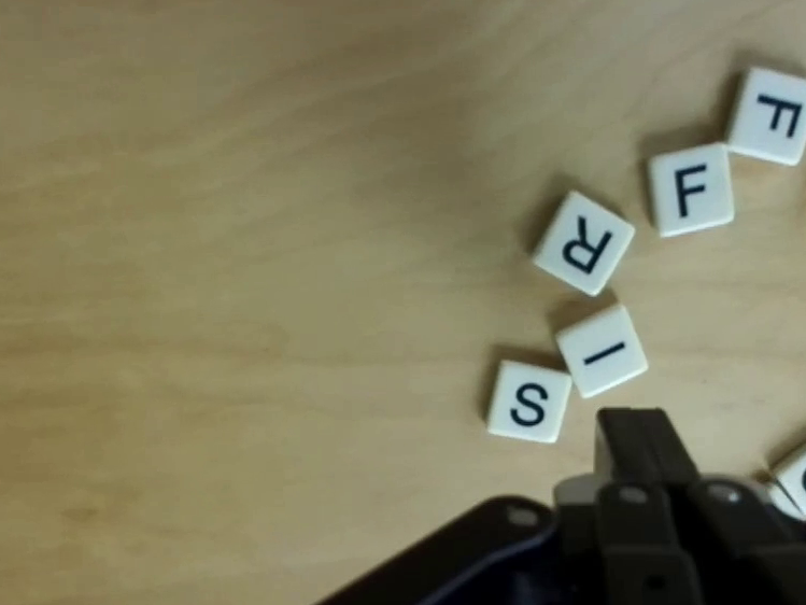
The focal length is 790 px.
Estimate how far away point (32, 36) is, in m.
0.162
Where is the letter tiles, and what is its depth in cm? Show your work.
Location: (692, 188)
Endpoints: (683, 148), (699, 230)
Apparent span = √((699 − 683)² + (230 − 148)²) = 84 px
True span ≈ 1.9 cm
Distance = focal length × true span ÷ apparent span = 790 × 1.9 ÷ 84 = 17.9 cm
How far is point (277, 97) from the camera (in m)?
0.171
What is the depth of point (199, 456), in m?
0.193
